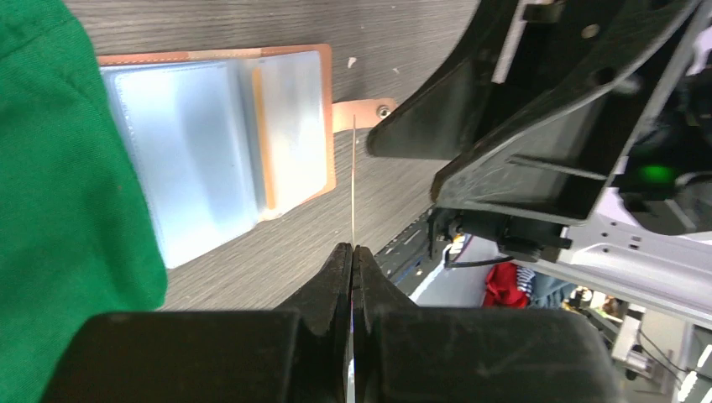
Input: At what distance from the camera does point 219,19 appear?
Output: The camera is 0.181 m from point 219,19.
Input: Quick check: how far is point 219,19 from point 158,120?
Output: It's about 0.062 m.
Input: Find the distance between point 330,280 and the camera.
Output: About 0.099 m.
